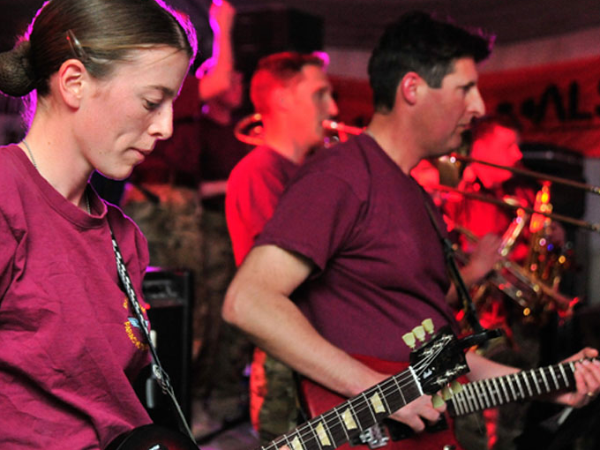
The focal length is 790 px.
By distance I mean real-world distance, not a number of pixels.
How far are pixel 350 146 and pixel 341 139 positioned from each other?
192 cm

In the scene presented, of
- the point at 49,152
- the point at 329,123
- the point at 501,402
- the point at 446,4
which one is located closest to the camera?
the point at 49,152

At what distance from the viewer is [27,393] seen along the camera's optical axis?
162cm

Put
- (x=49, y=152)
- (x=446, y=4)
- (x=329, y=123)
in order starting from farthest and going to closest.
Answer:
(x=446, y=4)
(x=329, y=123)
(x=49, y=152)

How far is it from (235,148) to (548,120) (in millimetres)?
3631

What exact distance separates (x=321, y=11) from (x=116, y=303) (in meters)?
6.07

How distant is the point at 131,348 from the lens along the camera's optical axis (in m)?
1.82

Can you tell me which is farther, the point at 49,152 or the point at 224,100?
the point at 224,100

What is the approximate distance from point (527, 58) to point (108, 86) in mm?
6670

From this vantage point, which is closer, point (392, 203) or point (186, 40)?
point (186, 40)

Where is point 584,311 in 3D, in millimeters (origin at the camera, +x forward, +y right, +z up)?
(5722, 2027, -614)

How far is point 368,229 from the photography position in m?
2.63

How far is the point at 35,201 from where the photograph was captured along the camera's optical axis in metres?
1.65

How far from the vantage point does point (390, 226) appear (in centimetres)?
266

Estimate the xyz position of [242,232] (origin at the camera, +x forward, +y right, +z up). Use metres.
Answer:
(3.94, -0.29, -0.04)

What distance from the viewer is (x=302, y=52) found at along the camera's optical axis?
507cm

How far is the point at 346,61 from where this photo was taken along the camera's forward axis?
821 centimetres

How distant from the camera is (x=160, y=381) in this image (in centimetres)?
201

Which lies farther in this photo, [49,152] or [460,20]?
[460,20]

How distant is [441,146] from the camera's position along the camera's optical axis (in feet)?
9.80

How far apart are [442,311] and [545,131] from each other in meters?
5.38

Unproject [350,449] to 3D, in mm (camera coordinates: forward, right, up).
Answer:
(2402, 154, -683)

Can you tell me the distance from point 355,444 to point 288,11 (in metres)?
3.31
